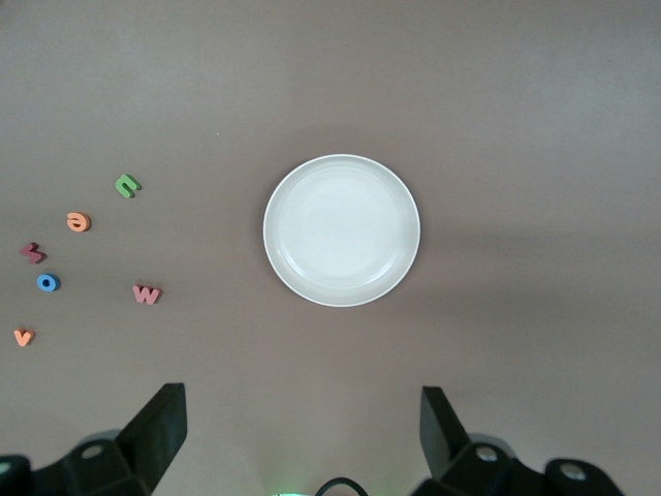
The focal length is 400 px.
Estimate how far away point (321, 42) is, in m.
0.47
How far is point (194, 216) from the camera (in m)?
0.53
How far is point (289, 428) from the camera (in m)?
0.62
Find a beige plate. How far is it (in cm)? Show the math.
Pixel: (343, 230)
Edges: (272, 265), (411, 195)
Size in pixels = √((411 − 272)² + (265 − 195)²) = 156 px
Real size ≈ 19.9 cm
Depth = focal length × real size ÷ size in pixels = 400 × 19.9 ÷ 156 = 51.0 cm
